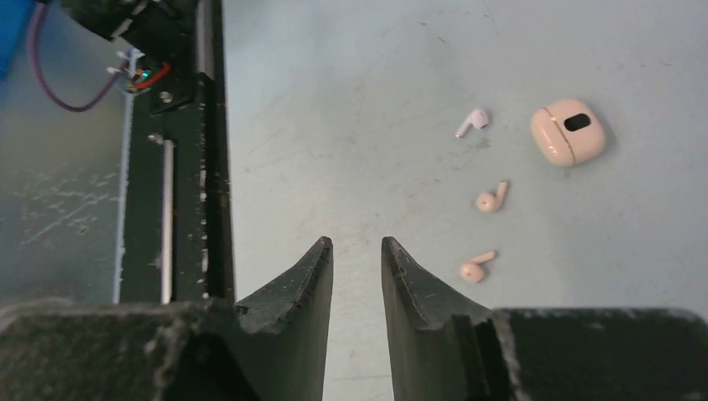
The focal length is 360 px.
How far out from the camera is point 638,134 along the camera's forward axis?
281mm

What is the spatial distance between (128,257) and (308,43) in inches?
12.89

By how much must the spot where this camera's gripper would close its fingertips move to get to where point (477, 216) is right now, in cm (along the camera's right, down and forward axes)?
(10.3, -0.5, 15.4)

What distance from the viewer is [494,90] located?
33.0 centimetres

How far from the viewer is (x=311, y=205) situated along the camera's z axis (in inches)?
14.19

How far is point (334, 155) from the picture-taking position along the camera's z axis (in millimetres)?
367

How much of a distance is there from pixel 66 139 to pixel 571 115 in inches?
25.49

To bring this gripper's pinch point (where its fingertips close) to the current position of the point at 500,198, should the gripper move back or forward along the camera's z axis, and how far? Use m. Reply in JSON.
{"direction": "forward", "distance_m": 0.147}

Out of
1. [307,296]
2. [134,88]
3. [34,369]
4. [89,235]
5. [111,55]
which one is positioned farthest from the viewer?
[111,55]

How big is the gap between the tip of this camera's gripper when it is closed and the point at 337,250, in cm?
19.1

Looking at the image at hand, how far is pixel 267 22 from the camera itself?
0.457 meters

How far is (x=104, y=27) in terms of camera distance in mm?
389

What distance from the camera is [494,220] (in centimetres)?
29.9

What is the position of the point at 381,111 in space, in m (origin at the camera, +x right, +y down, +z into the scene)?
(0.025, -0.090, 0.363)

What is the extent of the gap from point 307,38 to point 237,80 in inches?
4.01

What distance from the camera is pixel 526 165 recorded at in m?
0.302

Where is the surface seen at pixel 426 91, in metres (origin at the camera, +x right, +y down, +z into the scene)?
(0.068, -0.108, 0.353)

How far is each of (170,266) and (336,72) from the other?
281 mm

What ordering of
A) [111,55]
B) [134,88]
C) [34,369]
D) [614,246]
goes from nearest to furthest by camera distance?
[34,369] < [614,246] < [134,88] < [111,55]

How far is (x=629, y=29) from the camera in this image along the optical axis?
12.04 inches

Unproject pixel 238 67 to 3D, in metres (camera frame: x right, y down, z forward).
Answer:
(-0.150, -0.168, 0.451)

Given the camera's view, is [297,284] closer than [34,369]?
No

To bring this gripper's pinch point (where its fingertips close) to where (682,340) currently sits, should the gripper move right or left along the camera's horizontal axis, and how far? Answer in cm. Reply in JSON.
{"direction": "right", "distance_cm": 3.0}

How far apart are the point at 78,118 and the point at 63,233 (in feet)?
0.590

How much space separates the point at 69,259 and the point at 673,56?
66.9 centimetres

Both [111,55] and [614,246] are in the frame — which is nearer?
[614,246]

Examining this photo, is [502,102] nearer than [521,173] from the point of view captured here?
No
